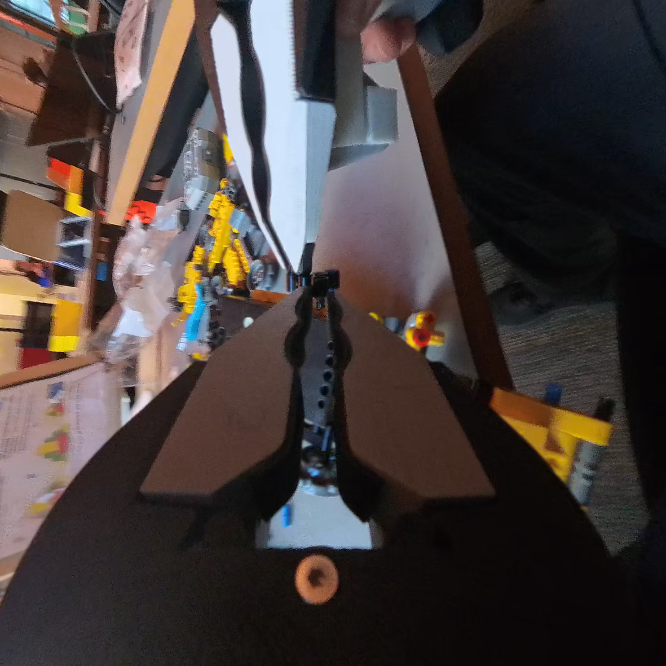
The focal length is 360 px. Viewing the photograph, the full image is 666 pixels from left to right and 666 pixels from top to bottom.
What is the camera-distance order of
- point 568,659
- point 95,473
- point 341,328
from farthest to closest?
point 341,328, point 95,473, point 568,659

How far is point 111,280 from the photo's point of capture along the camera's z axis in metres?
1.836

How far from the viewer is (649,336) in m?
0.291

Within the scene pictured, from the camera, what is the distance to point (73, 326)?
1.828 metres

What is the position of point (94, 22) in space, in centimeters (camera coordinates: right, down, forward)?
(-171.3, -222.9, 249.0)

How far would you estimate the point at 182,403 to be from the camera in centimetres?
8.1

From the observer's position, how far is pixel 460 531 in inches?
2.38

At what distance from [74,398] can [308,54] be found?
26.75 inches

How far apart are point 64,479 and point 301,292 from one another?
58.2cm

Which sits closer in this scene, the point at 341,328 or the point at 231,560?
the point at 231,560

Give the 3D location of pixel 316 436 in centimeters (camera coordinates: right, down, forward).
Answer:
(-1.0, 5.7, 20.2)

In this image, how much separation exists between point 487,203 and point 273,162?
337 mm

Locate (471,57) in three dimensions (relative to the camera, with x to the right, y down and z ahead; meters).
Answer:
(0.123, -0.247, 0.323)

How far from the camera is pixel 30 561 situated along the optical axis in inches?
2.14

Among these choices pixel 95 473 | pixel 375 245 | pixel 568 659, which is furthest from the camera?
pixel 375 245

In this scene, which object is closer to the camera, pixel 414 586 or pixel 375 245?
pixel 414 586

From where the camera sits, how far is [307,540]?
263 mm

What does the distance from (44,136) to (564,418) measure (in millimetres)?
1119

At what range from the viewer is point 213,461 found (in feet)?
0.228

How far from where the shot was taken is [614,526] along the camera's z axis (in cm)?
67.4

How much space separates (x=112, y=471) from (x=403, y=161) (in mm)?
219

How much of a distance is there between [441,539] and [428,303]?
151mm

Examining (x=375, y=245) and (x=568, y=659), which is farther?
(x=375, y=245)
